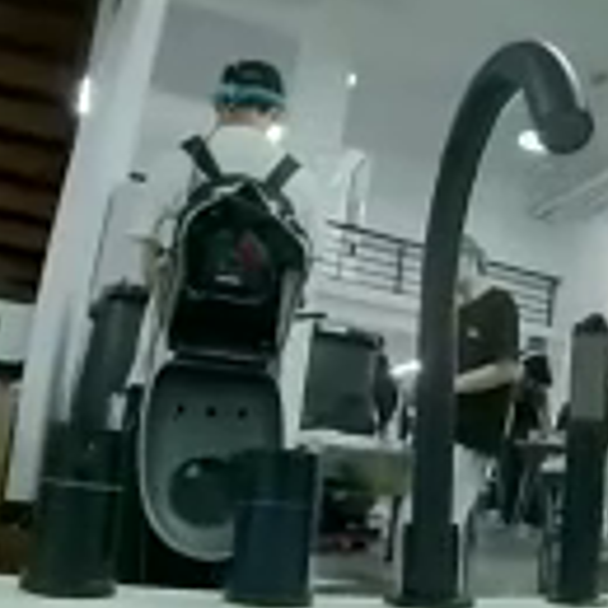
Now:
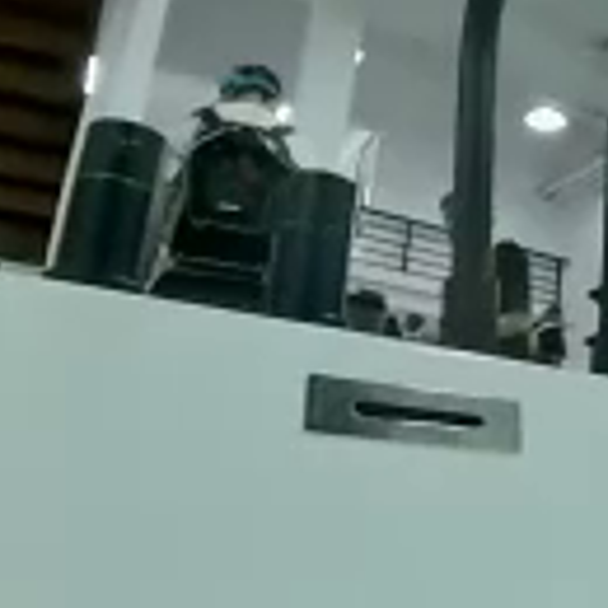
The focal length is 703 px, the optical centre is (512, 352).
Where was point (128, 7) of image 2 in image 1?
[119, 43]
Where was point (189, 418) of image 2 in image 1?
out of view
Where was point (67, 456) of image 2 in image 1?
out of view
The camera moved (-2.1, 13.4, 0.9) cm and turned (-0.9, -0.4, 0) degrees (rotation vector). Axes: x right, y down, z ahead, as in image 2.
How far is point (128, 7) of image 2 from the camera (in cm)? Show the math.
In image 1: (119, 43)
Lens distortion: too large to triangulate
Depth ≈ 274.7 cm
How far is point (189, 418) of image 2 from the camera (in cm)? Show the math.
In image 1: out of view, so can't triangulate
Depth ≈ 27.5 cm
